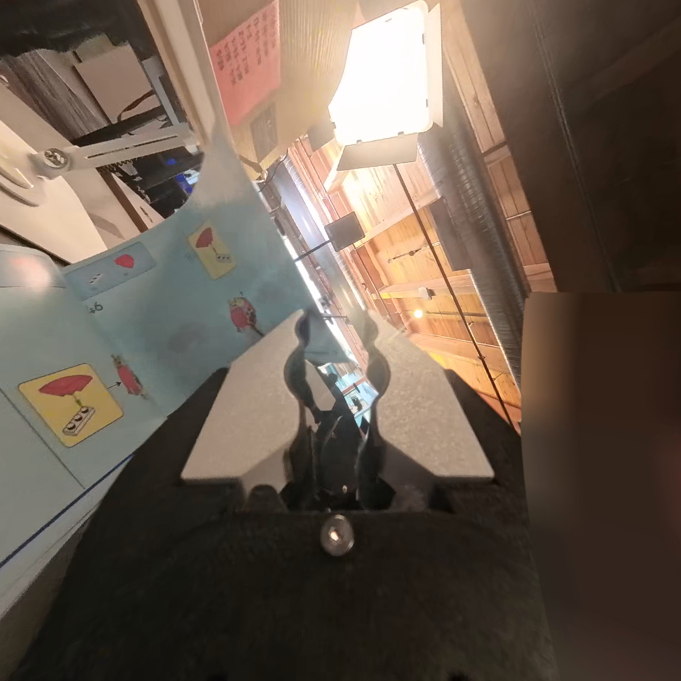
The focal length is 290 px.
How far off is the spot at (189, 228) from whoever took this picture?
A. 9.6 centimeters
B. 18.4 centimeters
B
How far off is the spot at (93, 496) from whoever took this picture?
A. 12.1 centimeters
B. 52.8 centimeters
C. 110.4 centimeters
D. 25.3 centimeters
A
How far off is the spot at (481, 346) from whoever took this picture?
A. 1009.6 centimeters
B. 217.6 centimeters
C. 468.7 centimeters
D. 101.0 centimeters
C
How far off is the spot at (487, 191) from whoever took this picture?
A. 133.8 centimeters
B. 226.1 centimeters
B
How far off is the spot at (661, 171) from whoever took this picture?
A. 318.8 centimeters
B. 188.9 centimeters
B
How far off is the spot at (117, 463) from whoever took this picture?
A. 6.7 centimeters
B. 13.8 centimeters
B
